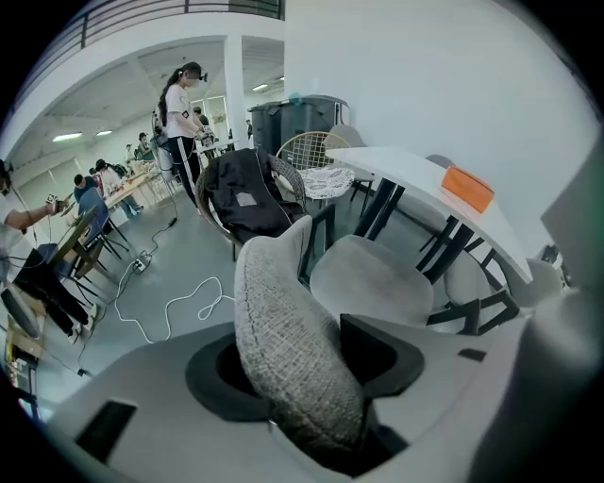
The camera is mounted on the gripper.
1. How far is the black jacket near <247, 194> from me, looking through this camera?
66.2 cm
2. The surface at <206, 222> is how far from the camera?
132.7 cm
3. Identify whichever of the surface at <339, 209> and the surface at <214, 160> lies farther from the camera.
the surface at <339, 209>
4. Give the range difference of the surface at <388, 127> relative to the surface at <232, 197>.
49.4 cm
